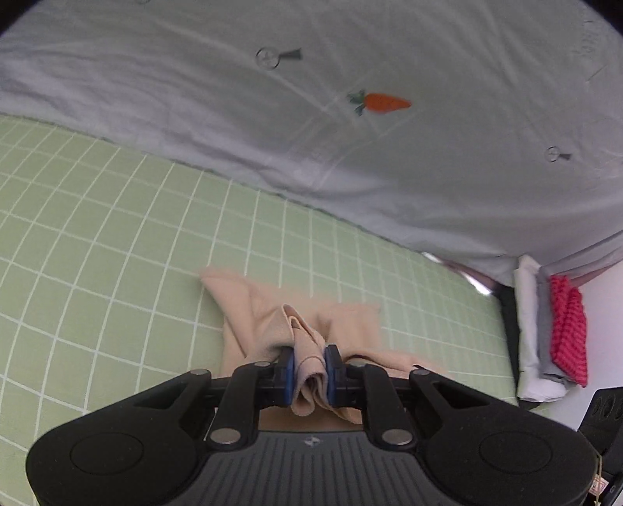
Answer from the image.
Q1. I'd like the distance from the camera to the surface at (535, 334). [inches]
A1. 18.7

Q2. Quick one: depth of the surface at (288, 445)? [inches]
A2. 2.3

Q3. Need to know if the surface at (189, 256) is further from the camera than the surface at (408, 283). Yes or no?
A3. No

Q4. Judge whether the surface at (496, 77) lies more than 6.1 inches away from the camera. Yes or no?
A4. Yes

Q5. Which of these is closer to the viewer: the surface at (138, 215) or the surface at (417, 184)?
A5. surface at (138, 215)

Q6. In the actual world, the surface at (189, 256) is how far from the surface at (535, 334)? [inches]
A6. 25.4

